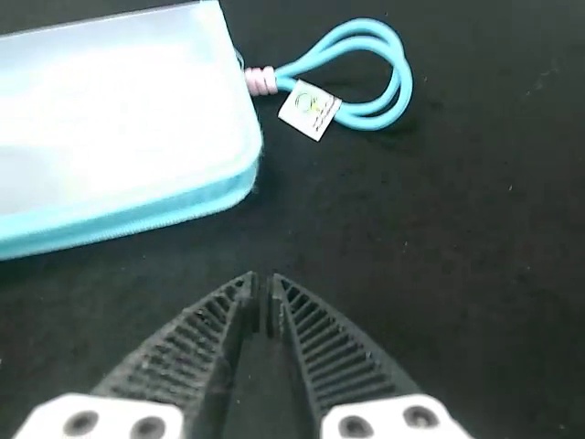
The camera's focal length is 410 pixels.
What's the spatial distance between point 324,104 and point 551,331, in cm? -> The straight-line distance between point 324,104 and point 551,331 is 16.1 cm.
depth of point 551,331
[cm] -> From where the picture was taken, point 551,331 is about 18.6 cm away.
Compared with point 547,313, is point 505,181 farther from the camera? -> yes
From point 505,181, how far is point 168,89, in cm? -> Going straight from point 505,181 to point 168,89 covers 19.6 cm.
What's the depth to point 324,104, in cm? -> The z-distance from the camera to point 324,104 is 24.1 cm.
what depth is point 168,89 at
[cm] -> Seen from the camera, point 168,89 lies at a depth of 24.3 cm.
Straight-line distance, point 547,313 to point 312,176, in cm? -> Point 547,313 and point 312,176 are 12.8 cm apart.
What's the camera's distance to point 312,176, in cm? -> The camera is separated from point 312,176 by 22.0 cm.
